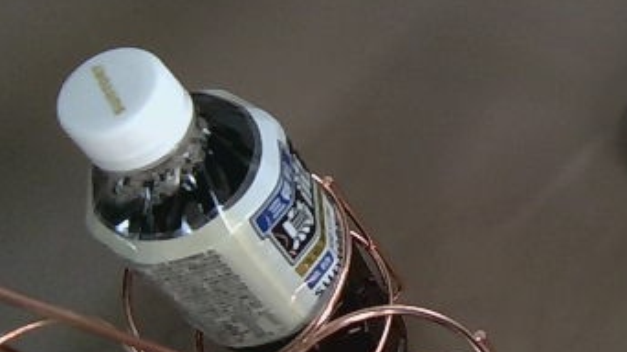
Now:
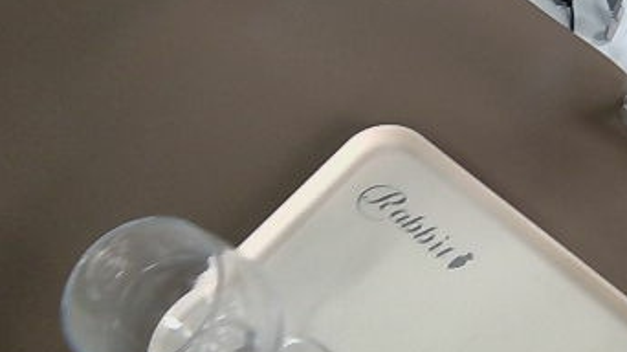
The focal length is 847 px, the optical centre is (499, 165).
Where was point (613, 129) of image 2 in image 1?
out of view
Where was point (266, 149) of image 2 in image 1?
out of view
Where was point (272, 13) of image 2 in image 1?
out of view
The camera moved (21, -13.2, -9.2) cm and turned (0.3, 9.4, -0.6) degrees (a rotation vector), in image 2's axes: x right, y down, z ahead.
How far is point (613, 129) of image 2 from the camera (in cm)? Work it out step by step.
Same point in image 1: out of view, so can't triangulate
Depth by eye ≈ 57.1 cm
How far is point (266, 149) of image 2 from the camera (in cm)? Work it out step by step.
Same point in image 1: out of view, so can't triangulate
Depth by eye ≈ 58.3 cm
